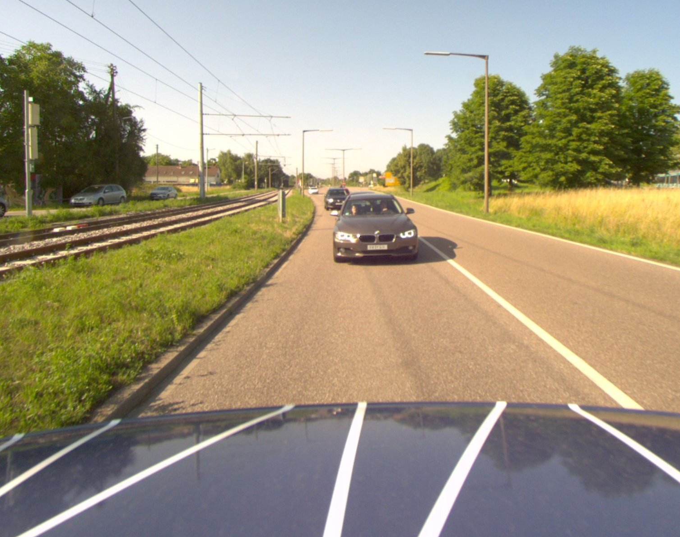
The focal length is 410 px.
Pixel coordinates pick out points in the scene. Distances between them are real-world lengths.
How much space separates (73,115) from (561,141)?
3830cm

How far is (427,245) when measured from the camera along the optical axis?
38.8ft

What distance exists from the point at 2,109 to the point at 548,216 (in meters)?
37.3

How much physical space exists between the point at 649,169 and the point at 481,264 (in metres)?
30.2

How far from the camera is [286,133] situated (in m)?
34.7

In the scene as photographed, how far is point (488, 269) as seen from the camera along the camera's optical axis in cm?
825

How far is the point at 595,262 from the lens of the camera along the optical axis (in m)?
8.56

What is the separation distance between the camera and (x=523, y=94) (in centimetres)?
3655

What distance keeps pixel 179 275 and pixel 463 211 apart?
69.0ft

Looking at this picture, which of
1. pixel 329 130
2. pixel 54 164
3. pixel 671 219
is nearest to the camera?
pixel 671 219

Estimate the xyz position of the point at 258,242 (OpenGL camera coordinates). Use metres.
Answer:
(-2.06, 0.72, -10.75)

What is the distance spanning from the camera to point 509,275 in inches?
302

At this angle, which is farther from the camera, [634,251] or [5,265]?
[634,251]

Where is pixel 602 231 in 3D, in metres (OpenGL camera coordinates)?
(8.36, 1.16, -12.57)

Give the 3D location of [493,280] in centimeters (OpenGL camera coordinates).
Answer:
(275, -18, -731)

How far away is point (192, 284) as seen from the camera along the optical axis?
21.5ft

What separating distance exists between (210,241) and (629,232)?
11.2m

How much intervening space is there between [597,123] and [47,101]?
3763cm

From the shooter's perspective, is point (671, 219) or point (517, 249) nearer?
point (517, 249)

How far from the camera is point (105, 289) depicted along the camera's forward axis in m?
5.69

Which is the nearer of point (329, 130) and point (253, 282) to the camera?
point (253, 282)

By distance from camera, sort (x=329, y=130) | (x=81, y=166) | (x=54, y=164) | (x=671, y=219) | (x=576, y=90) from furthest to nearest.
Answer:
1. (x=329, y=130)
2. (x=81, y=166)
3. (x=54, y=164)
4. (x=576, y=90)
5. (x=671, y=219)

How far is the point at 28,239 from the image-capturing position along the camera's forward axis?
1332 cm
